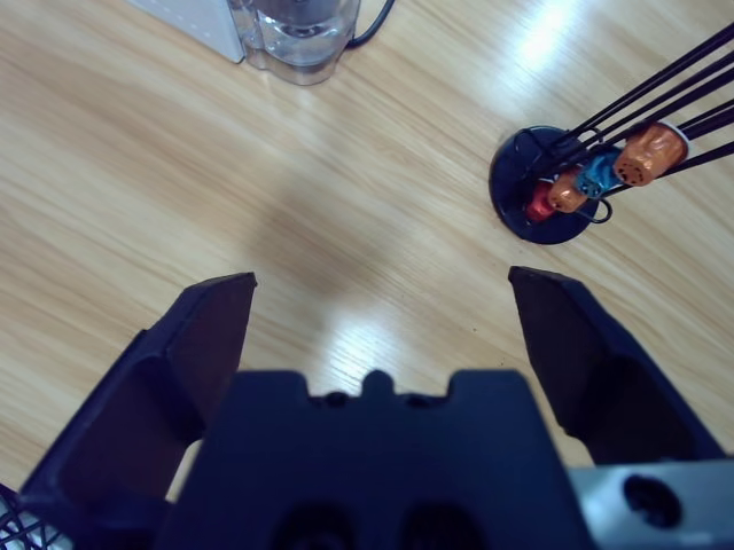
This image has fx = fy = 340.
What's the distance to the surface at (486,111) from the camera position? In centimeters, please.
roughly 31.6 centimeters
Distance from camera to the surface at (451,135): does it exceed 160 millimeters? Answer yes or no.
yes
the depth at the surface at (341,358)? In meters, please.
roughly 0.291 meters
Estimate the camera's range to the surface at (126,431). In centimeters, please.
roughly 6.3 centimeters
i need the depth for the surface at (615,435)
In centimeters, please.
roughly 7.3 centimeters
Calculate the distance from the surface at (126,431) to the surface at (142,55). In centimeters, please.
roughly 32.8 centimeters
